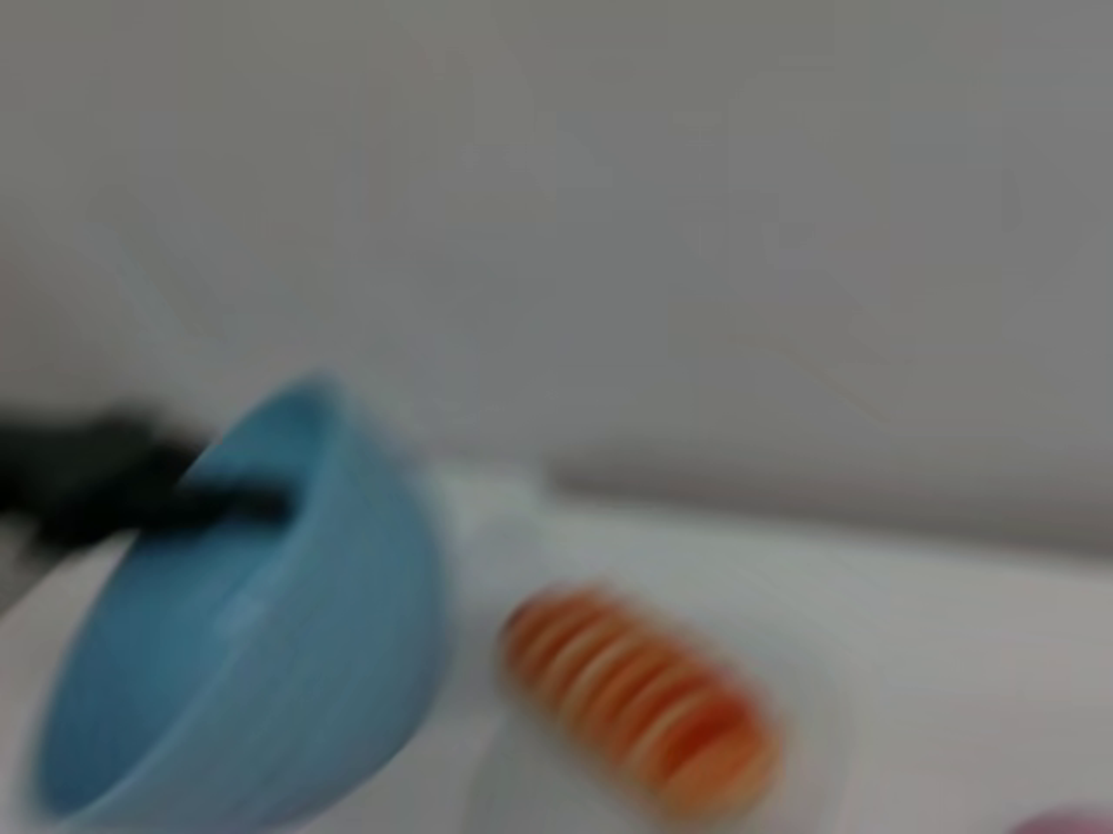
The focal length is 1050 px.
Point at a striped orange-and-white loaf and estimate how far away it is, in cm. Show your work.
Position in the image: (658, 711)
Edges: (598, 755), (685, 644)
Apparent size = √((685 − 598)² + (755 − 644)²) = 141 px
Physical size ≈ 5.2 cm
Distance = focal length × physical size ÷ apparent size = 1050 × 5.2 ÷ 141 = 38.7 cm
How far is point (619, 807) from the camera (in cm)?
39.8
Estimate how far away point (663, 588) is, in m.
0.49
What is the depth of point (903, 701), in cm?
39.3
